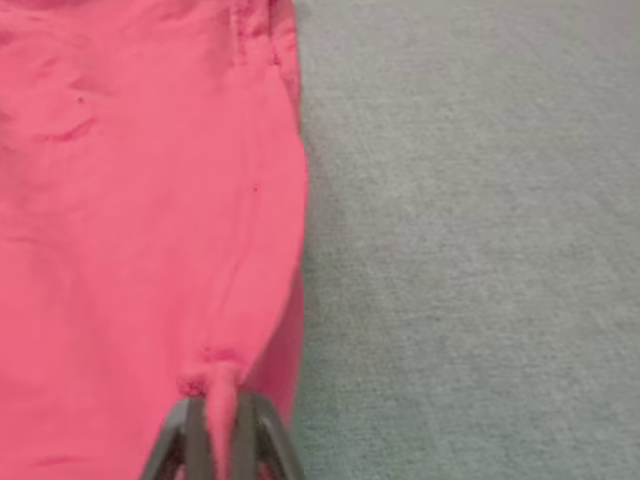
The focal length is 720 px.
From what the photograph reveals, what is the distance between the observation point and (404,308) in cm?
20.1

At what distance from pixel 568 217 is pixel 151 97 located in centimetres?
13.9

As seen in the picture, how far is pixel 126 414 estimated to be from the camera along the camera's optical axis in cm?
15.3

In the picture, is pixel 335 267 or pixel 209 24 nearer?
pixel 335 267

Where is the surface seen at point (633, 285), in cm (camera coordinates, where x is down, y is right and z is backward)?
(1.4, 8.7, -21.8)

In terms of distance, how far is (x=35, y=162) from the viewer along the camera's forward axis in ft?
0.719

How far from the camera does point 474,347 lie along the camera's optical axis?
0.194 meters

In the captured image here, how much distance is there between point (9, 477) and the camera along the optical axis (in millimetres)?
137

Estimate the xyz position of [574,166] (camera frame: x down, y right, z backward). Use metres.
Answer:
(-0.023, 0.083, -0.260)

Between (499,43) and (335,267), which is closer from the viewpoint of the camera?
(335,267)

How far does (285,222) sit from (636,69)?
0.685 ft

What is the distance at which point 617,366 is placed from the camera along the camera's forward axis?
195 millimetres

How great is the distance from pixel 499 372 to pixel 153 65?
0.161 meters

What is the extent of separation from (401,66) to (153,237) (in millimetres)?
150

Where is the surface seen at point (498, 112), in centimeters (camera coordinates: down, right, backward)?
(-4.4, 6.3, -28.2)

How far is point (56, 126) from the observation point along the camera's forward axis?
23.1 centimetres

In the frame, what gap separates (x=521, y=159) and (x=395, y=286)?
80 mm

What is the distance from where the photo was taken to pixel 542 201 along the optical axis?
0.797 feet

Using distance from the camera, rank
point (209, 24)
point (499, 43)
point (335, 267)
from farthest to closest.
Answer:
point (499, 43) → point (209, 24) → point (335, 267)

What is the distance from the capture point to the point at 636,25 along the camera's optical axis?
1.177 feet

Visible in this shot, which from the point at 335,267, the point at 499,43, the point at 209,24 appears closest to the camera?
the point at 335,267

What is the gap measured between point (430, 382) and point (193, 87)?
0.432ft
